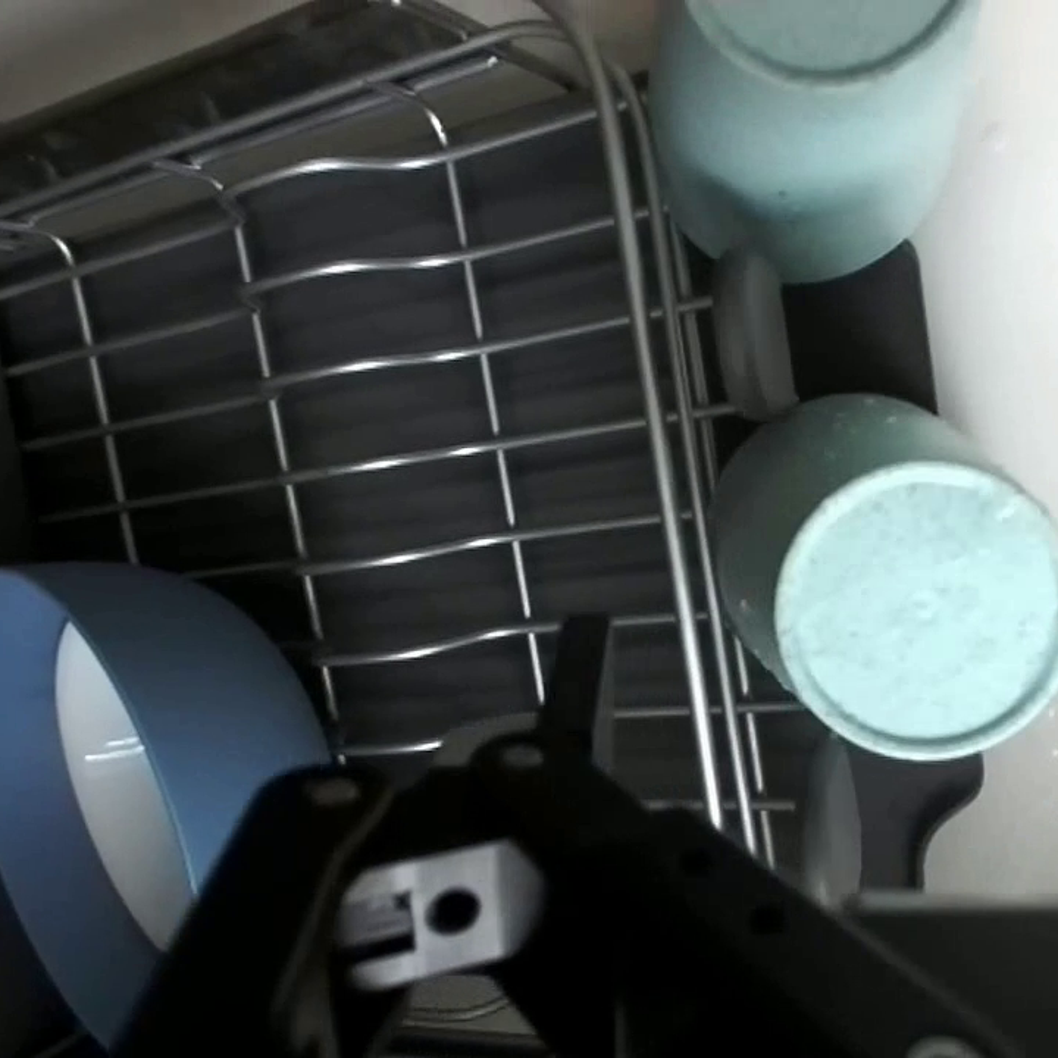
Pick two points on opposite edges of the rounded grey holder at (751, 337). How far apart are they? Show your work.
Physical span ≈ 3.8 cm
Opposite edges: (738, 249), (764, 419)
Span in pixels = √((764 − 738)² + (419 − 249)²) = 172 px
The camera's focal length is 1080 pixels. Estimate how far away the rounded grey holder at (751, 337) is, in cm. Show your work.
Distance from the camera = focal length × physical span ÷ span in pixels = 1080 × 3.8 ÷ 172 = 23.9 cm
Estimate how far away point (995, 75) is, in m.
0.324
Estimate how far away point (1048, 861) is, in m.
0.354
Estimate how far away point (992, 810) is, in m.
0.358
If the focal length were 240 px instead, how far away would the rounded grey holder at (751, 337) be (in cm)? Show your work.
Distance from the camera = focal length × physical span ÷ span in pixels = 240 × 3.8 ÷ 172 = 5.3 cm
